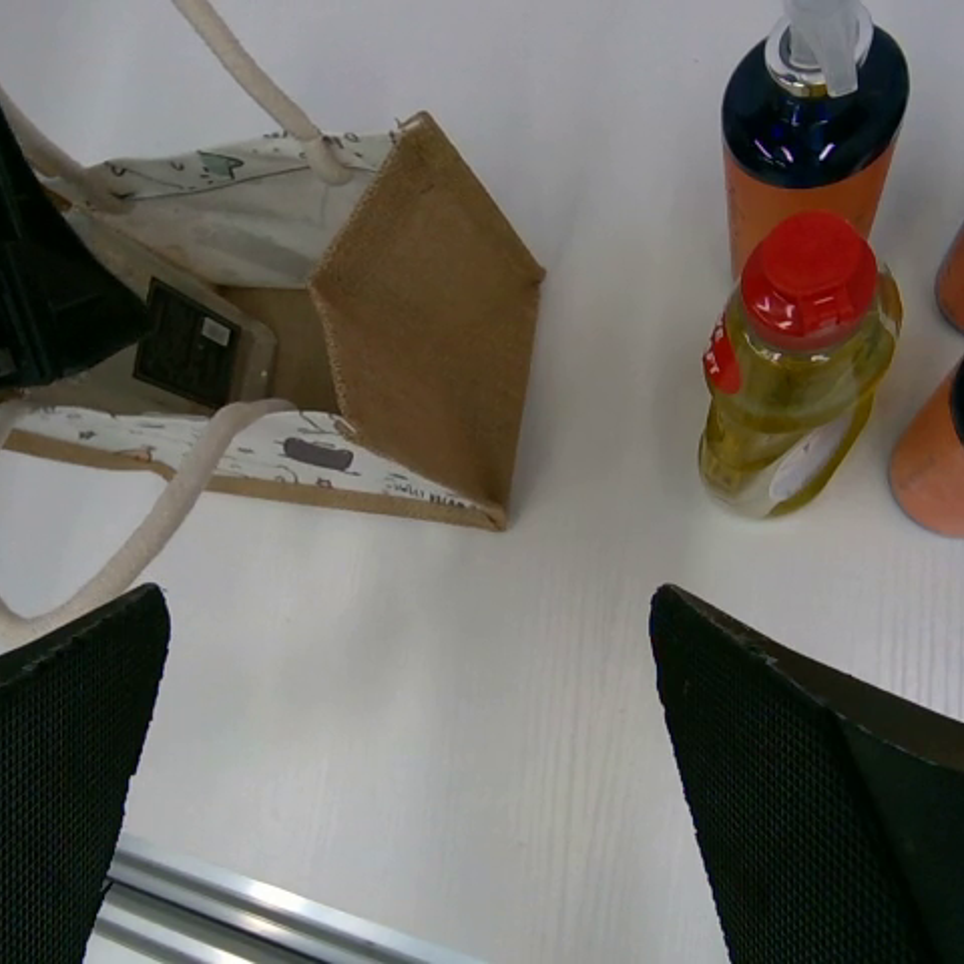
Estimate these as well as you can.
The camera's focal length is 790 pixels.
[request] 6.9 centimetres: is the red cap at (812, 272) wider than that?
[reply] No.
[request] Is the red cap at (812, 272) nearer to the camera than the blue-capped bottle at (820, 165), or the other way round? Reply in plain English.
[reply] I'd say the red cap.
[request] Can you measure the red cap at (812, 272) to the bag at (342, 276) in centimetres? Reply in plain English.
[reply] About 16 centimetres, straight-line.
